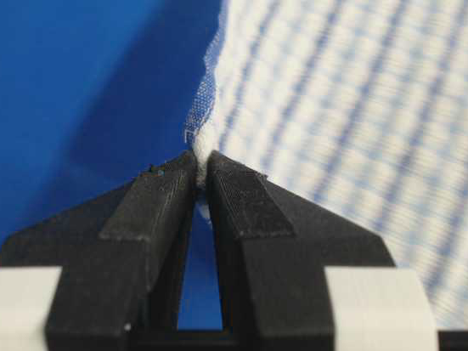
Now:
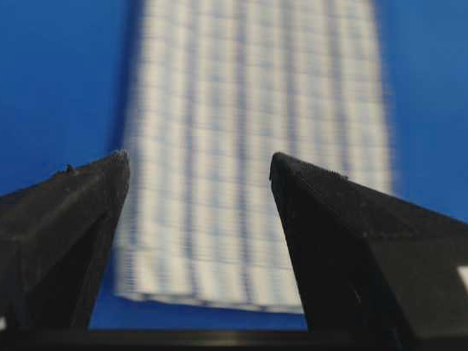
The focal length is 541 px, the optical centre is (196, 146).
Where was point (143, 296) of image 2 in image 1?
out of view
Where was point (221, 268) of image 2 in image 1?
out of view
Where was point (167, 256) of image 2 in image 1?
out of view
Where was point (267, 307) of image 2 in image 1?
out of view
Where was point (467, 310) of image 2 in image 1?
on the gripper
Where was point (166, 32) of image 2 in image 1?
out of view
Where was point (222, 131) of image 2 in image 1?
out of view
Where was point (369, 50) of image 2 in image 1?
out of view
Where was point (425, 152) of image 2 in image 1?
out of view
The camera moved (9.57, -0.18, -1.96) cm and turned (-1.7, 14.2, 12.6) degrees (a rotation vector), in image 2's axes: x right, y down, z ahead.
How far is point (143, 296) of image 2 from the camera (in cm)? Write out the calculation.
In image 1: out of view, so can't triangulate
Depth: about 23.5 cm
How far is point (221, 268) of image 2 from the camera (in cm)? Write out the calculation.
In image 1: out of view, so can't triangulate
Depth: about 25.2 cm
